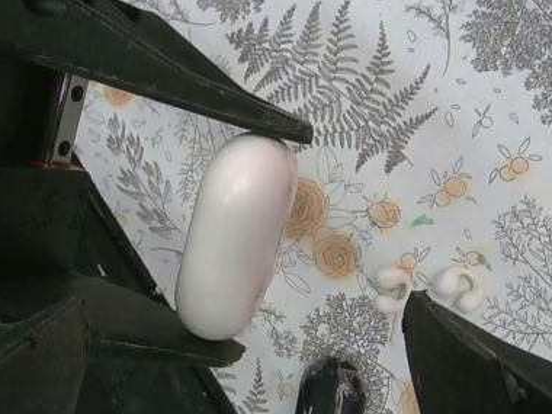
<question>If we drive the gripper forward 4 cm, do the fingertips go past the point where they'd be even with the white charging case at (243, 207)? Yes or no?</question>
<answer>yes</answer>
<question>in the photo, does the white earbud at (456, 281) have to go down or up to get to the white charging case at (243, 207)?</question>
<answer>up</answer>
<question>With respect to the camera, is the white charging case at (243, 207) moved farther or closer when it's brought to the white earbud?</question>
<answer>farther</answer>
